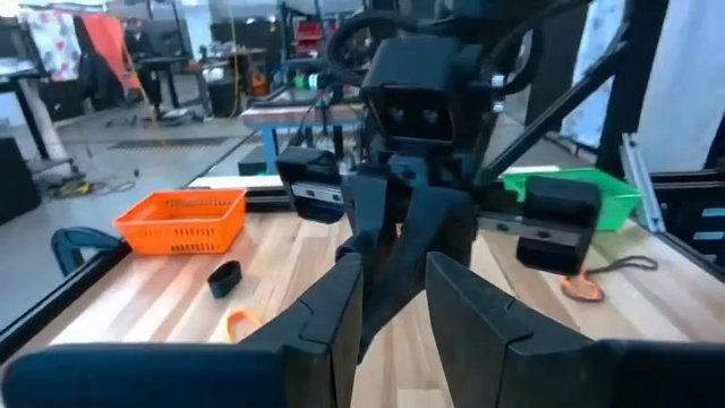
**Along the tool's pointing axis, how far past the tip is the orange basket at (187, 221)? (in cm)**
34.0

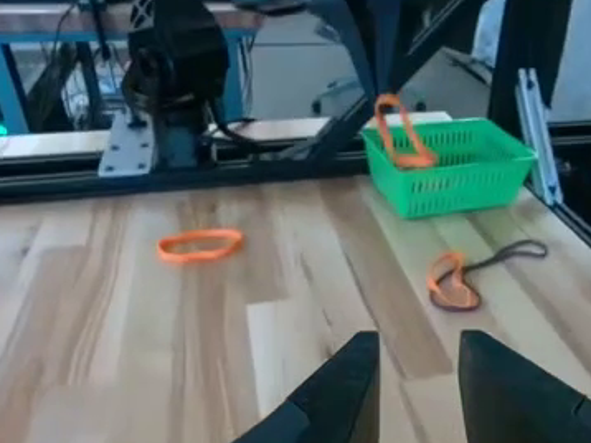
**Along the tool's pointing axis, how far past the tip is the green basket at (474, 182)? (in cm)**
41.8

